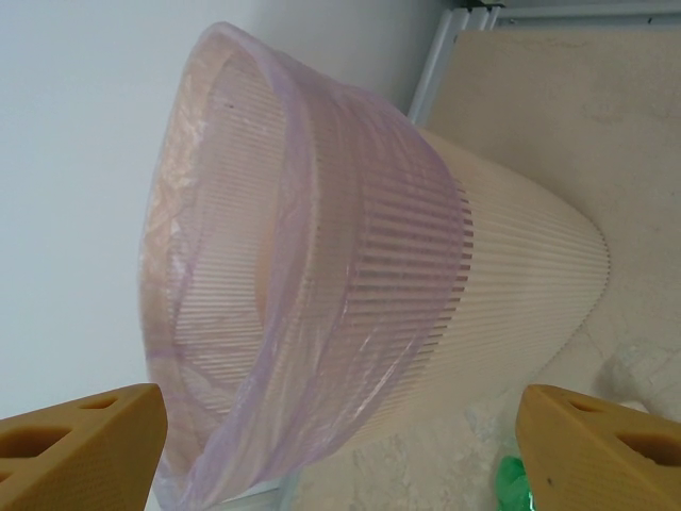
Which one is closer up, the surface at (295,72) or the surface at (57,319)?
the surface at (295,72)
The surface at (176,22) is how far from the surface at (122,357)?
approximately 40.7 cm
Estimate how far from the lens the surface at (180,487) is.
approximately 23.2 cm
